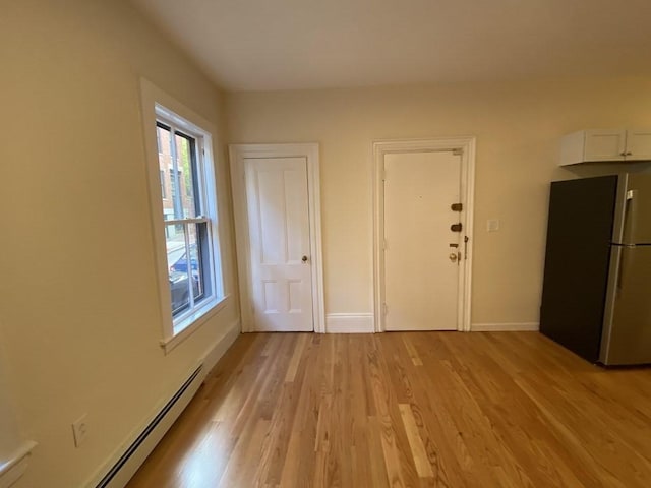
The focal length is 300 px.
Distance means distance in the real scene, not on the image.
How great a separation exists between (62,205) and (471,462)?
2286mm

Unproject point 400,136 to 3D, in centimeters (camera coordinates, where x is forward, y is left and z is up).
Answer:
(304, -75, 107)

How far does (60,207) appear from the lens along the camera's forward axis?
4.05ft

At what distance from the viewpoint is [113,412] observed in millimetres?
1496

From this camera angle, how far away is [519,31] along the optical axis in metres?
2.06

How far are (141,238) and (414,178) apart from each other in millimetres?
2450

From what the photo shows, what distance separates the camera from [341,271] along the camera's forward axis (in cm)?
325

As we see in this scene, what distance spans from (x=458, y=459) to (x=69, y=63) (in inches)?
104

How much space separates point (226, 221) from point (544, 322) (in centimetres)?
341

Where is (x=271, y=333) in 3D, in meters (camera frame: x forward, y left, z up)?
(3.31, 0.59, -0.98)

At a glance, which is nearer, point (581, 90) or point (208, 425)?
point (208, 425)

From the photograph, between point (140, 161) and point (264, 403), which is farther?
point (264, 403)

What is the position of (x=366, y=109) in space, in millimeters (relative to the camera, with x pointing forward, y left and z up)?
(3021, -410, 1340)

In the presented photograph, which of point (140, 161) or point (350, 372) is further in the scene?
point (350, 372)

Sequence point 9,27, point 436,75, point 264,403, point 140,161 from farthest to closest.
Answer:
point 436,75 → point 264,403 → point 140,161 → point 9,27

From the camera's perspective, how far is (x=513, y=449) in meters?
1.67

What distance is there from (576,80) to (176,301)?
411 centimetres

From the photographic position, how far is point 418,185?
10.1 feet

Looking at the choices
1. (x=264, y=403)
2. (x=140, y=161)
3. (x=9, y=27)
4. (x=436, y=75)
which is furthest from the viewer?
(x=436, y=75)

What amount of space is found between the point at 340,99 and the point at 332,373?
2.56 meters

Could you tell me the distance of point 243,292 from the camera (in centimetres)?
329

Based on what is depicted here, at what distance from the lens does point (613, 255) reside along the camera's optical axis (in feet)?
7.79

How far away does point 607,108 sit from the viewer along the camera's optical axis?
116 inches
